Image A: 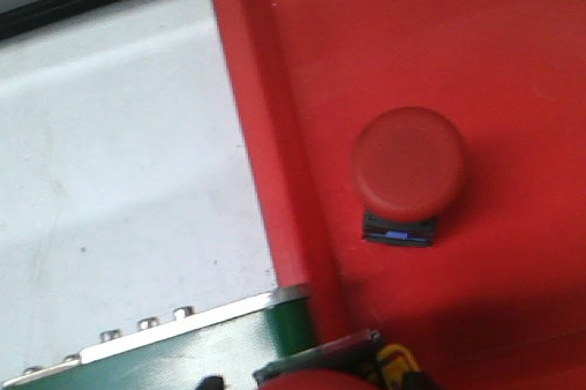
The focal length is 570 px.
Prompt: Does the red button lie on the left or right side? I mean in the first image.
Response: right

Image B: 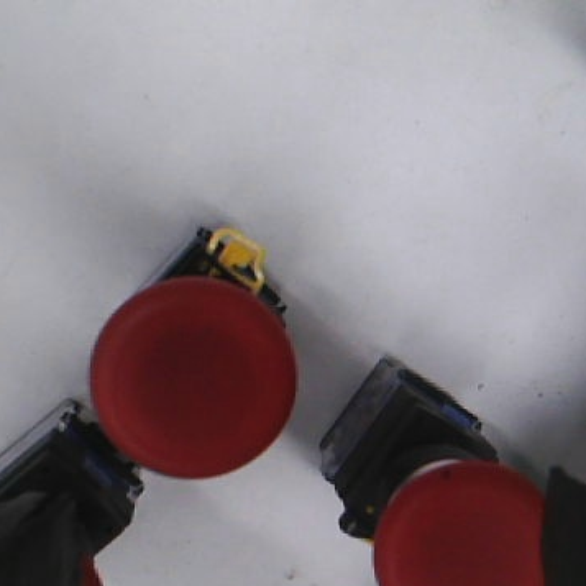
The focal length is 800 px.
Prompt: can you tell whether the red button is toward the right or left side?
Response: left

